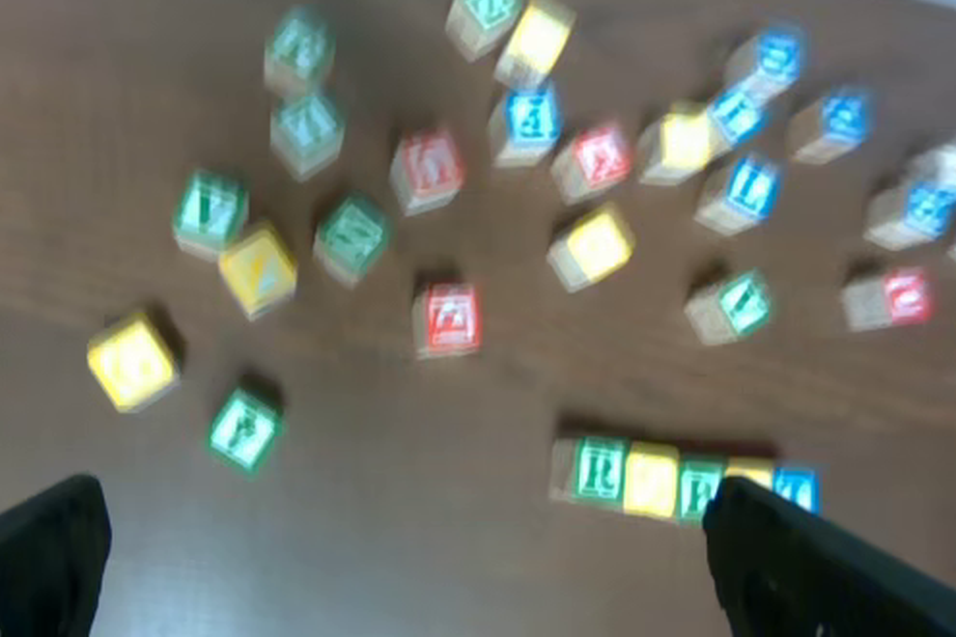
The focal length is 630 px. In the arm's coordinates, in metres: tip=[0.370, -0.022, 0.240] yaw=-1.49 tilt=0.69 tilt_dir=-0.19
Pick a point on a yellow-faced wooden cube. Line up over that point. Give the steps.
Yellow-faced wooden cube: pixel (253, 263)
Going straight down, the gripper lands at: (297, 445)
Offset right in the image: about -0.028 m
Offset up in the image: about 0.092 m
Image right, in the arm's axes = (cos(yaw), sin(yaw)) = (cos(-1.49), sin(-1.49)) = (0.081, -0.997)
Image up, in the arm's axes = (-sin(yaw), cos(yaw)) = (0.997, 0.081)
Move = offset right * image right + offset up * image up = -0.028 * (0.081, -0.997) + 0.092 * (0.997, 0.081) = (0.089, 0.035) m
New position = tip + move = (0.370, -0.022) + (0.089, 0.035) = (0.459, 0.013) m
Length of the move = sqrt(0.089^2 + 0.035^2) = 0.096 m
Lined up before the move (within 0.02 m)? 0.096 >= 0.02, so no
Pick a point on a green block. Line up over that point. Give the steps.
Green block: pixel (246, 431)
Going straight down, the gripper lands at: (297, 445)
Offset right in the image: about -0.027 m
Offset up in the image: about 0.007 m
Image right, in the arm's axes = (cos(yaw), sin(yaw)) = (cos(-1.49), sin(-1.49)) = (0.081, -0.997)
Image up, in the arm's axes = (-sin(yaw), cos(yaw)) = (0.997, 0.081)
Move = offset right * image right + offset up * image up = -0.027 * (0.081, -0.997) + 0.007 * (0.997, 0.081) = (0.005, 0.027) m
New position = tip + move = (0.370, -0.022) + (0.005, 0.027) = (0.375, 0.005) m
Length of the move = sqrt(0.005^2 + 0.027^2) = 0.027 m
Lined up before the move (within 0.02 m)? 0.027 >= 0.02, so no
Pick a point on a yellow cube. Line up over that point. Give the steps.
Yellow cube: pixel (134, 367)
Going straight down, the gripper lands at: (297, 445)
Offset right in the image: about -0.080 m
Offset up in the image: about 0.037 m
Image right, in the arm's axes = (cos(yaw), sin(yaw)) = (cos(-1.49), sin(-1.49)) = (0.081, -0.997)
Image up, in the arm's axes = (-sin(yaw), cos(yaw)) = (0.997, 0.081)
Move = offset right * image right + offset up * image up = -0.080 * (0.081, -0.997) + 0.037 * (0.997, 0.081) = (0.030, 0.083) m
New position = tip + move = (0.370, -0.022) + (0.030, 0.083) = (0.400, 0.061) m
Length of the move = sqrt(0.030^2 + 0.083^2) = 0.088 m
Lined up before the move (within 0.02 m)? 0.088 >= 0.02, so no
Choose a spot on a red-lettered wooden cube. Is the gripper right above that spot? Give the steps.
Red-lettered wooden cube: pixel (593, 161)
Going straight down, the gripper lands at: (297, 445)
Offset right in the image: about 0.165 m
Offset up in the image: about 0.165 m
Image right, in the arm's axes = (cos(yaw), sin(yaw)) = (cos(-1.49), sin(-1.49)) = (0.081, -0.997)
Image up, in the arm's axes = (-sin(yaw), cos(yaw)) = (0.997, 0.081)
Move = offset right * image right + offset up * image up = 0.165 * (0.081, -0.997) + 0.165 * (0.997, 0.081) = (0.178, -0.151) m
New position = tip + move = (0.370, -0.022) + (0.178, -0.151) = (0.548, -0.173) m
Length of the move = sqrt(0.178^2 + (-0.151)^2) = 0.233 m
Lined up (within 0.02 m)? 0.233 >= 0.02, so no
